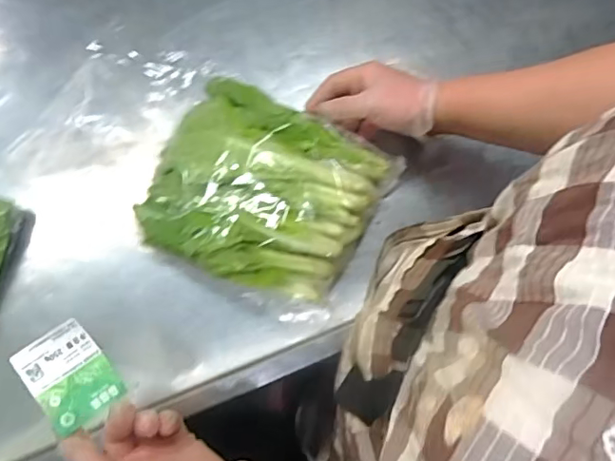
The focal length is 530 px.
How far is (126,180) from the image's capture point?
0.584m

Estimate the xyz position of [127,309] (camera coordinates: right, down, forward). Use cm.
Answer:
(-19.6, 8.6, 58.1)

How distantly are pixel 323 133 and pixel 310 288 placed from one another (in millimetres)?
162

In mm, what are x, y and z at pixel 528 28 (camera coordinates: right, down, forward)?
(261, -239, 637)

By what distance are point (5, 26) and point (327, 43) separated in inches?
15.05

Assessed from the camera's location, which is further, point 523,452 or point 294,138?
point 294,138

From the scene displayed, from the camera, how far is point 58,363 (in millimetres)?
439

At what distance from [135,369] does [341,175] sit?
11.44 inches

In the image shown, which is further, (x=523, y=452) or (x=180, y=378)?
(x=180, y=378)

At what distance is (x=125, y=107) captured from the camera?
59.9cm

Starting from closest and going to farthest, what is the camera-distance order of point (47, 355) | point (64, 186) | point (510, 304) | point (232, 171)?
point (510, 304) → point (47, 355) → point (232, 171) → point (64, 186)

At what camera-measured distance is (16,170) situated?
584 mm

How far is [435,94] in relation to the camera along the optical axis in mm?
510

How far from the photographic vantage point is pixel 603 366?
0.186 metres

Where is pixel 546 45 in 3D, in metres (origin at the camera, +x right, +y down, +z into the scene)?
(0.276, -0.215, 0.625)

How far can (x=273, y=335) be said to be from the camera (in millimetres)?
556

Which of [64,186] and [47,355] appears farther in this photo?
[64,186]

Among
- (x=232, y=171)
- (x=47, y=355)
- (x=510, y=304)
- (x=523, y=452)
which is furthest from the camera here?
(x=232, y=171)

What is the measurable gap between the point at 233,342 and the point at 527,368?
39.1 centimetres

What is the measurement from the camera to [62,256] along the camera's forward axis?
0.579 m

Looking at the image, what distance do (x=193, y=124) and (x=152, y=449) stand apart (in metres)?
0.313

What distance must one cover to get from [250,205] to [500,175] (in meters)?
0.279

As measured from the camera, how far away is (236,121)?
1.816 ft
